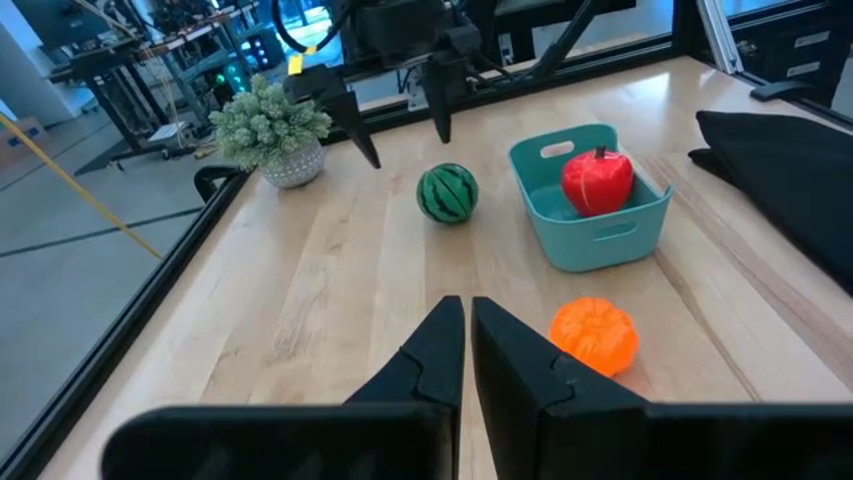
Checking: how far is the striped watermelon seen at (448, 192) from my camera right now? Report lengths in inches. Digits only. 16.4
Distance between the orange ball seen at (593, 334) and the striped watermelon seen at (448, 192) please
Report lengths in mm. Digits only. 206
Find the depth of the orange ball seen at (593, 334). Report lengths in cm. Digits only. 25.6
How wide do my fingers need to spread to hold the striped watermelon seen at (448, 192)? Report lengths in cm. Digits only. 5.9
